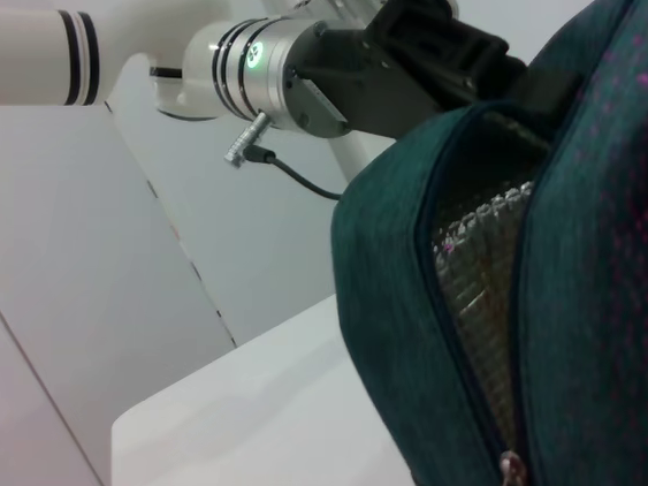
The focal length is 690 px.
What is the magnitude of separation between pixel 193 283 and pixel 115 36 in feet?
3.523

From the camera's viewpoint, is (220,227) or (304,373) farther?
(220,227)

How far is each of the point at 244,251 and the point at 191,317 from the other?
17.8cm

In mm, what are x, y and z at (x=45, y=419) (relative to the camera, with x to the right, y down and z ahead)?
(-556, 353, 1402)

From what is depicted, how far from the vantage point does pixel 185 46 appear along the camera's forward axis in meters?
0.425

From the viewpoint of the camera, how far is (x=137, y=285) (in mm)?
1427

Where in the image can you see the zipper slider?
(510, 471)

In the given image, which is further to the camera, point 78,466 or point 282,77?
point 78,466

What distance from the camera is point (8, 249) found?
4.524 feet

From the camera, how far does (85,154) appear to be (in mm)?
1392

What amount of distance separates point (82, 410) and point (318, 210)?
0.617m

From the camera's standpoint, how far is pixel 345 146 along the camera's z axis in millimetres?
1337

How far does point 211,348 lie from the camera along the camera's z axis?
1.466m

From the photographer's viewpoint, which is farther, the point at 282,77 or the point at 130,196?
the point at 130,196

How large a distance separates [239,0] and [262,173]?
33.2 centimetres

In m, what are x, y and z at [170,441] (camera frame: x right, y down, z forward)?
(-0.128, 0.166, 0.585)

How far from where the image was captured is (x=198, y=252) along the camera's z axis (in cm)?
144.2

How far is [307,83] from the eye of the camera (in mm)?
350
